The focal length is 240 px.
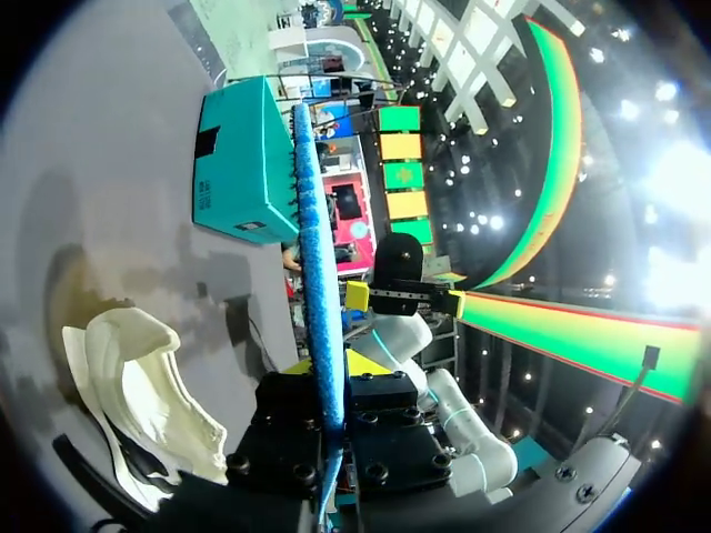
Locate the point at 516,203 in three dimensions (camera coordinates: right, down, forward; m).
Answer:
(3.712, -1.372, 4.097)

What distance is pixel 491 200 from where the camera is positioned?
4.82 metres

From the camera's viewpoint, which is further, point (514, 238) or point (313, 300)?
point (514, 238)

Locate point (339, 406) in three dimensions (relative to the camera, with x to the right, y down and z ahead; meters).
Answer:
(-0.002, 0.041, 0.060)

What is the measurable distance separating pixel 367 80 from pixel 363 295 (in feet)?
9.33

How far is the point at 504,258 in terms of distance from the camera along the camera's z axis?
15.226 ft

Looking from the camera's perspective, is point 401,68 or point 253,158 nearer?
point 253,158

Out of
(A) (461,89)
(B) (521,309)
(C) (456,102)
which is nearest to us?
(B) (521,309)

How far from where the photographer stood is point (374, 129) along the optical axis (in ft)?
21.37

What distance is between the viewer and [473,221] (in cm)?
557.3

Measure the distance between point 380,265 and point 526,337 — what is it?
477.0 cm

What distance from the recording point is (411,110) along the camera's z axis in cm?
619.3

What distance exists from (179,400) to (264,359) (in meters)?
0.46

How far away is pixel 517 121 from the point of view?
3.33 metres

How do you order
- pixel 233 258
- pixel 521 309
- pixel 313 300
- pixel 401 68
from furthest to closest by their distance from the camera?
pixel 401 68, pixel 521 309, pixel 233 258, pixel 313 300

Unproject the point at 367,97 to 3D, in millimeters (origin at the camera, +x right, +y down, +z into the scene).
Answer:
(218, -1917, 2169)

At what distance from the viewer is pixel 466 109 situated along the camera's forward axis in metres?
4.27

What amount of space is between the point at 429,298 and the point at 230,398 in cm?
38.9

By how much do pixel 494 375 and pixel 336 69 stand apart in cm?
895.1

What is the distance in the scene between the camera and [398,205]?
6.84 meters

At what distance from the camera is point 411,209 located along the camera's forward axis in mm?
6872

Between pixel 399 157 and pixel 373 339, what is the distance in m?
7.36

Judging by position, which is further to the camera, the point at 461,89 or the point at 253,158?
the point at 461,89
